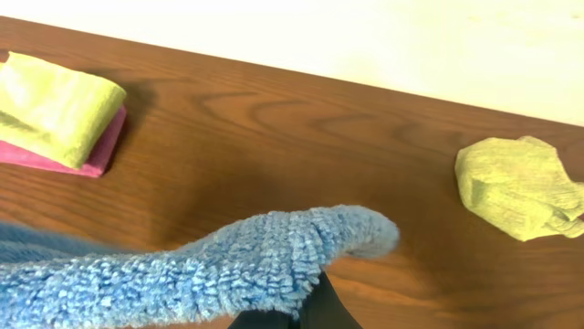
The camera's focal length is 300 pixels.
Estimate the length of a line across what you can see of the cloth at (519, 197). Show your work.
Actual size: about 15.2 cm
Endpoints: (517, 140), (522, 241)
Size in pixels = sqrt((522 - 517)^2 + (241 - 140)^2) = 101 px
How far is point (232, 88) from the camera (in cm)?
49.6
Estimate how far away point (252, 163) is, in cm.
43.7
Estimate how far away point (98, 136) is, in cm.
37.9
